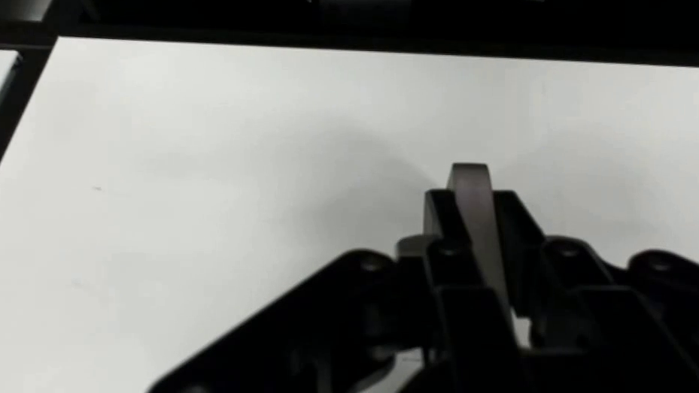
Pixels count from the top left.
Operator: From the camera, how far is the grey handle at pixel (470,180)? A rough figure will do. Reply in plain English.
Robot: Looking through the camera, the grey handle at pixel (470,180) is about 7 inches away.
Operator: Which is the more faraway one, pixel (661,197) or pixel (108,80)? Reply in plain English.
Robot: Of pixel (661,197) and pixel (108,80), the one farther from the camera is pixel (108,80).
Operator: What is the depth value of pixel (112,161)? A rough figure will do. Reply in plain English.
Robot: Pixel (112,161) sits 9 inches from the camera.
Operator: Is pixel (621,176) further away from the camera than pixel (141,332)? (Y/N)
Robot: Y
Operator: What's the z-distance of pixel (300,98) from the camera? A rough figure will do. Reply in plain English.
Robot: The camera sees pixel (300,98) at a depth of 9 inches.
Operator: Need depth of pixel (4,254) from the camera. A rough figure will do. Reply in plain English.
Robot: The range from the camera to pixel (4,254) is 8 inches.
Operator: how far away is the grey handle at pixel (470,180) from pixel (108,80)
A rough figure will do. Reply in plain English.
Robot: From pixel (108,80) to the grey handle at pixel (470,180) it is 7 inches.
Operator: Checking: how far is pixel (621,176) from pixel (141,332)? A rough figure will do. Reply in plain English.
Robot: Measured point to point, pixel (621,176) and pixel (141,332) are 7 inches apart.
